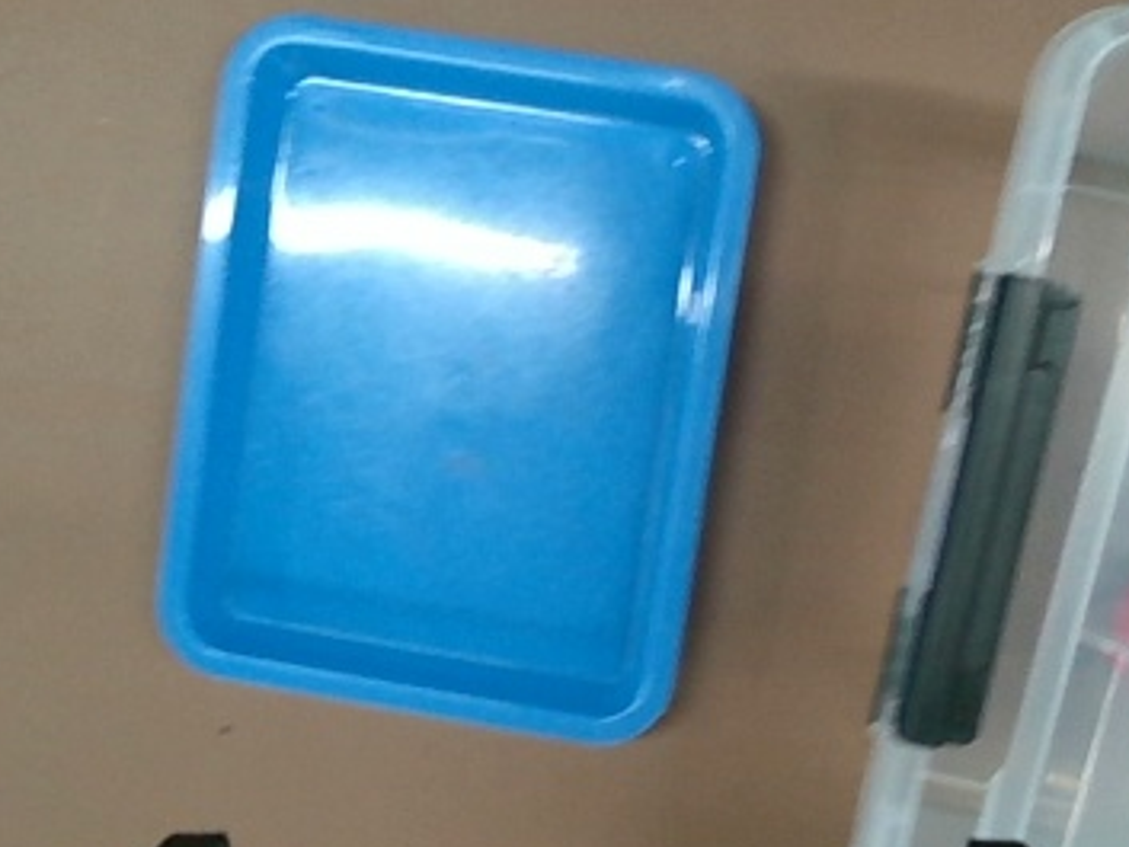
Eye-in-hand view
<question>Could you tell me whether the blue tray would fit into a gap 15 inches wide? Return a boolean.</question>
<answer>True</answer>
